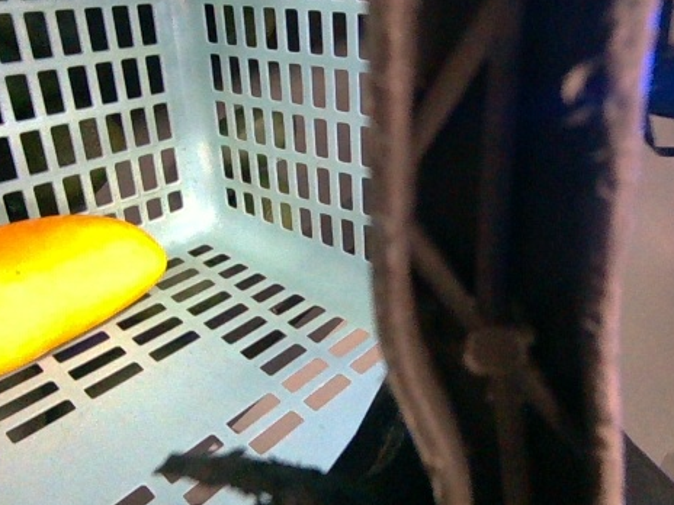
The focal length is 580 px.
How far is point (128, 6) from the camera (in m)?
0.297
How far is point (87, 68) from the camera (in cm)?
28.5
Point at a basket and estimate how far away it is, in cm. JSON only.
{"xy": [265, 50], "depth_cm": 29.8}
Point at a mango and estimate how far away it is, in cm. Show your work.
Pixel: (45, 289)
Opposite edges: (33, 219), (68, 341)
Span in the image = √((68 − 33)² + (341 − 219)²) = 127 px
Physical span ≈ 5.7 cm
Distance = focal length × physical span ÷ span in the image = 580 × 5.7 ÷ 127 = 26.0 cm
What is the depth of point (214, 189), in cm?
35.3
